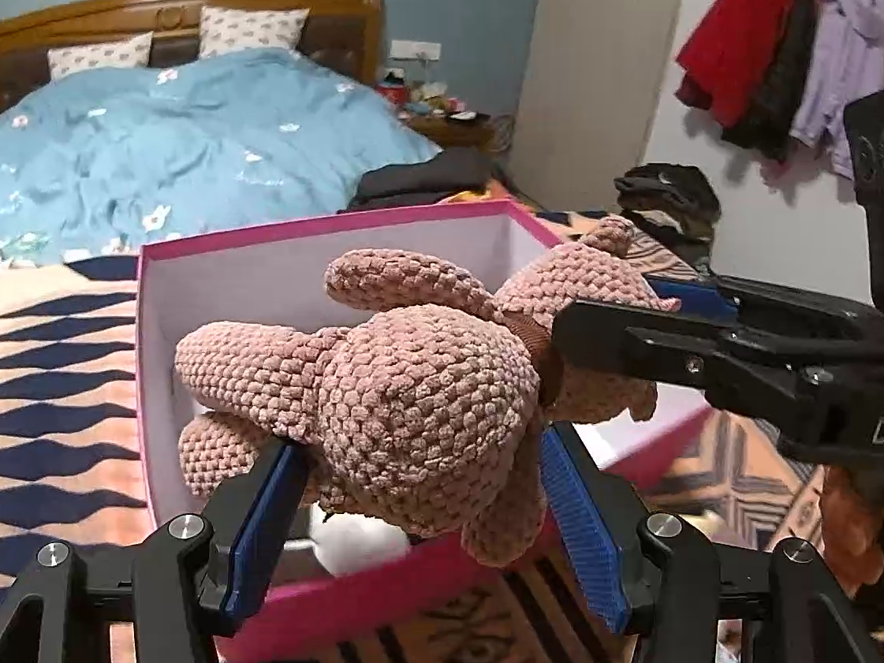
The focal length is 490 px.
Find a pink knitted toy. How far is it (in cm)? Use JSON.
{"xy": [420, 411], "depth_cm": 10.0}
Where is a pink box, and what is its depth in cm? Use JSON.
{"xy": [262, 273], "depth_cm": 31.6}
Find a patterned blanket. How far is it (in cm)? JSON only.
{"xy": [52, 461], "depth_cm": 23.6}
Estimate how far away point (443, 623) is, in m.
0.212
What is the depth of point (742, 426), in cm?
35.1
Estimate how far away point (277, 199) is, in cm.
81.4
